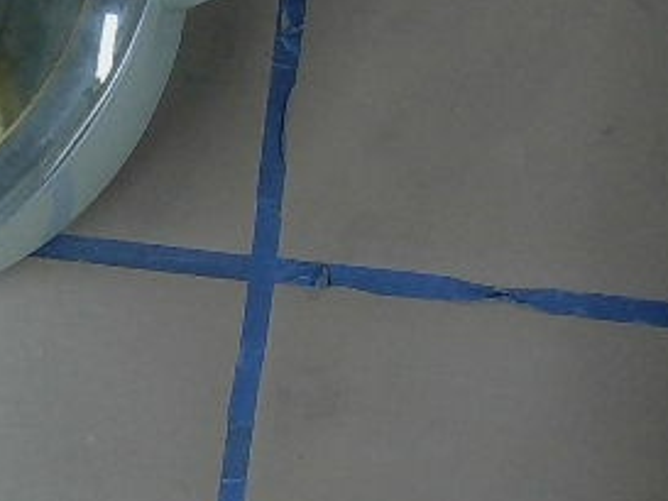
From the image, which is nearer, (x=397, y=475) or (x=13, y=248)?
(x=13, y=248)

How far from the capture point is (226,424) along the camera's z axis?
1.445ft

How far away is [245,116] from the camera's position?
17.25 inches

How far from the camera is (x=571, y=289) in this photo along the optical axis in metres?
0.46

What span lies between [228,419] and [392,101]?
0.14 m

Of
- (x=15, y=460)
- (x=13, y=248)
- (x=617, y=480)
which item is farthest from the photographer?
(x=617, y=480)

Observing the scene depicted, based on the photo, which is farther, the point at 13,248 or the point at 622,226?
the point at 622,226

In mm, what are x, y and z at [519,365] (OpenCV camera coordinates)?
(71, 45, 454)

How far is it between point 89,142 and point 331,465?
189 millimetres

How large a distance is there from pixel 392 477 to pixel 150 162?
155 mm

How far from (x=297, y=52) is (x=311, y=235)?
6.8cm

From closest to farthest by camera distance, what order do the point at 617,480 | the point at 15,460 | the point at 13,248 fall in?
the point at 13,248, the point at 15,460, the point at 617,480

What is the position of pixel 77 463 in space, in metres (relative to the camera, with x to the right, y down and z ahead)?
(-0.100, 0.083, 0.433)

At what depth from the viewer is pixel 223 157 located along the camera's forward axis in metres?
0.44

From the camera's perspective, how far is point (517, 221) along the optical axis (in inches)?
17.81

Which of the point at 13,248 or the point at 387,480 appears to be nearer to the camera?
the point at 13,248

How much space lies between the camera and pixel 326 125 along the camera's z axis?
1.450 ft

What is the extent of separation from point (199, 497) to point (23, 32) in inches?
7.38

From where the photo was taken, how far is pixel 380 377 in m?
0.45

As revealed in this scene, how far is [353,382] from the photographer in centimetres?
44.6

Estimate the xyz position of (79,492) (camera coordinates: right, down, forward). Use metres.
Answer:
(-0.099, 0.095, 0.434)

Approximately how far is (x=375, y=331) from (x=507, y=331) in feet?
0.17

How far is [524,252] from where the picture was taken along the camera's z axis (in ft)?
1.49
